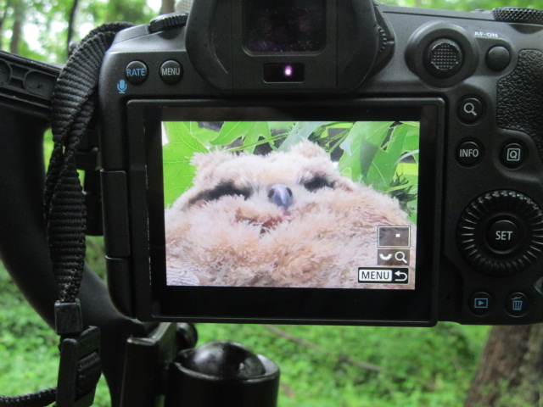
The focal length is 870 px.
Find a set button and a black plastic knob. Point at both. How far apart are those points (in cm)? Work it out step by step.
Set button: pixel (503, 236), depth ≈ 23.1 cm
Black plastic knob: pixel (443, 58), depth ≈ 22.7 cm
Gap in the image plane ≈ 4.9 cm
Depth gap = 23.1 - 22.7 = 0.4 cm
Total distance = √(gap in the image plane² + depth gap²) = √(4.9² + 0.4²) = 4.9 cm
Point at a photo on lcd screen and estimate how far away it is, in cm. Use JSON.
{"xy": [292, 203], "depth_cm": 22.9}
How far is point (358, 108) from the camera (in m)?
0.227
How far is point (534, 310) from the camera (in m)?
0.236
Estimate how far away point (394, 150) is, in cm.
22.9
